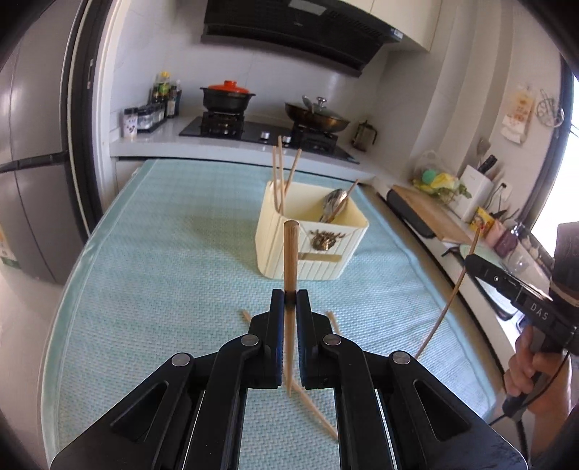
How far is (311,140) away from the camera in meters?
0.92

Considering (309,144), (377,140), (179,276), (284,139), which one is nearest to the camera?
(179,276)

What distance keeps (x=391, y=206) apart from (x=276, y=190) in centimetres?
55.5

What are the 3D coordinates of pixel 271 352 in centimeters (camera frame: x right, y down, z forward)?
(-0.5, 3.7, 6.7)

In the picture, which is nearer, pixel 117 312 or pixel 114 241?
pixel 117 312

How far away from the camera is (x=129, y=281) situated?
28.4 centimetres

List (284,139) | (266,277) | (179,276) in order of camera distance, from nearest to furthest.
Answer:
(179,276), (266,277), (284,139)

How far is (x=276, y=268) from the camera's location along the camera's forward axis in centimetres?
35.2

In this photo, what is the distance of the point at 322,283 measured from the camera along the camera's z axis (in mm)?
394

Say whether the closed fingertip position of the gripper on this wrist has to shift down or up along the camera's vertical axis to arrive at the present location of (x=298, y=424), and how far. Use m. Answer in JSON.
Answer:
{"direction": "down", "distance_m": 0.182}

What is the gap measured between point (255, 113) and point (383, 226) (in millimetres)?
934

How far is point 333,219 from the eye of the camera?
42.8cm

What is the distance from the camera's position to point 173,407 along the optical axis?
0.04 metres

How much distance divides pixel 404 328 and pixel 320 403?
0.721 feet

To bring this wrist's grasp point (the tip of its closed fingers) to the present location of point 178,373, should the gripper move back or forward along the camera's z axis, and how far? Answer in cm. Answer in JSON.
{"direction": "back", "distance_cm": 7.7}

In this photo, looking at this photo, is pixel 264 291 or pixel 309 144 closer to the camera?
pixel 264 291

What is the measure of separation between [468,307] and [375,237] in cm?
34.3

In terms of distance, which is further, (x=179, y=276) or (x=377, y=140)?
(x=377, y=140)

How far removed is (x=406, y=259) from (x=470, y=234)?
494mm

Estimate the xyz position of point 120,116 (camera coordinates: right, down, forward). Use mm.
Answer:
(-601, -441, 541)

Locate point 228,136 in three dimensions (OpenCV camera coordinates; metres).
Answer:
(-0.224, -0.390, 0.759)

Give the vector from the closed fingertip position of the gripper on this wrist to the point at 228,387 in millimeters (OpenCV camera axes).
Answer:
(-16, 6, -80)

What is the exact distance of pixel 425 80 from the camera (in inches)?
28.39

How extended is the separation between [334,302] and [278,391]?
179mm

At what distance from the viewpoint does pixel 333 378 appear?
0.202 feet

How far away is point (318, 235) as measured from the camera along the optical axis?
12.55 inches

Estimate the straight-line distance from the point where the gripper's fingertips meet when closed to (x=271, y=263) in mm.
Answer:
216
